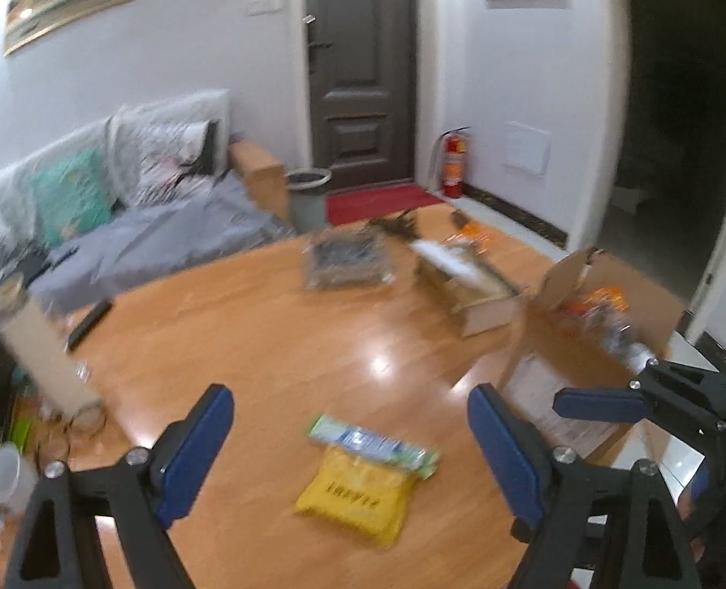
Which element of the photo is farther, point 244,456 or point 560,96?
point 560,96

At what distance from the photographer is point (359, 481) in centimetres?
28.3

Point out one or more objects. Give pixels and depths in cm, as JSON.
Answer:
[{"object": "wooden table", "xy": [256, 342], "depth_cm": 46.1}, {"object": "yellow snack bag", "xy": [353, 498], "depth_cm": 26.8}]

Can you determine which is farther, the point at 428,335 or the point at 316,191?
the point at 316,191

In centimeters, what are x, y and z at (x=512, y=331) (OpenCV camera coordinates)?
(23.5, 5.7, 48.2)

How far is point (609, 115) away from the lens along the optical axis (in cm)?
115.0

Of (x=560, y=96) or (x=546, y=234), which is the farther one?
(x=546, y=234)

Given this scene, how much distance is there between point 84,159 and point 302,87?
1.19 meters

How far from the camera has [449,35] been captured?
170.8 cm

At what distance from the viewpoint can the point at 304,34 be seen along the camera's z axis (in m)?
1.38

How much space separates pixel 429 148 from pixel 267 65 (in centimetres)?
130.1

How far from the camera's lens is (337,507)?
261 millimetres

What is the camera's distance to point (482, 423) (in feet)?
0.33

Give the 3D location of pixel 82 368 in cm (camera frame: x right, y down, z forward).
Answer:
(-45.3, 11.9, 38.5)

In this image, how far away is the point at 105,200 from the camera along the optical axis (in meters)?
1.12

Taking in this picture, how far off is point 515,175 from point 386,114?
0.99 metres

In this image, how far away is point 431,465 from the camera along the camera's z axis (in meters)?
0.30

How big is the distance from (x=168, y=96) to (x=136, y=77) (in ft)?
0.71
